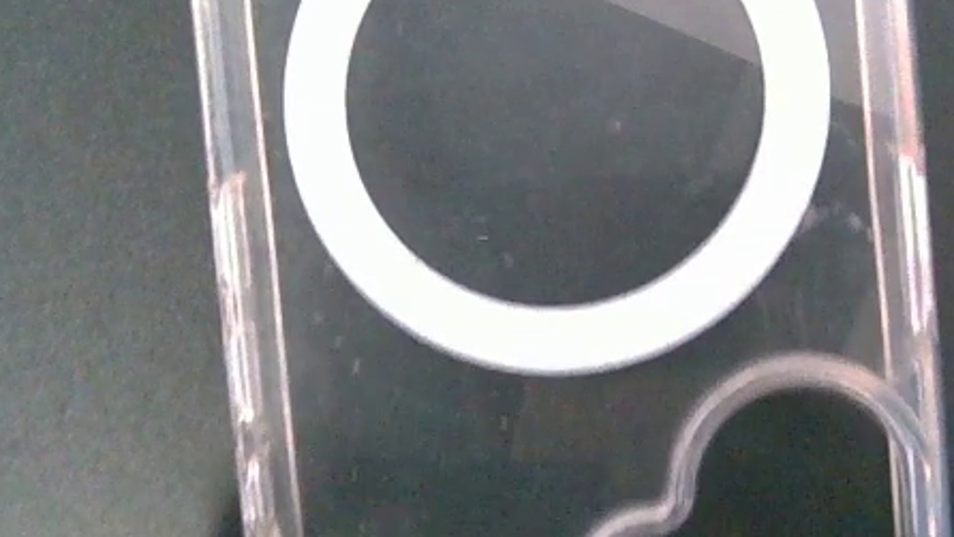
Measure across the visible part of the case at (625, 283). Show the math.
Actual span ~ 8.0 cm
Endpoints: (223, 316), (929, 259)
Apparent span = sqrt((929 - 223)**2 + (316 - 259)**2) = 708 px
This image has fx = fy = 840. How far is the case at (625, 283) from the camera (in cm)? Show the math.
Depth = focal length * actual span / apparent span = 840 * 8.0 / 708 = 9.5 cm
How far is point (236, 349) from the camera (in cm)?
9.7
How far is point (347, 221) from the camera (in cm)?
9.5
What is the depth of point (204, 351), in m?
0.099
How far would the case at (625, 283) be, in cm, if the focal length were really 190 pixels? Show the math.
Depth = focal length * actual span / apparent span = 190 * 8.0 / 708 = 2.1 cm
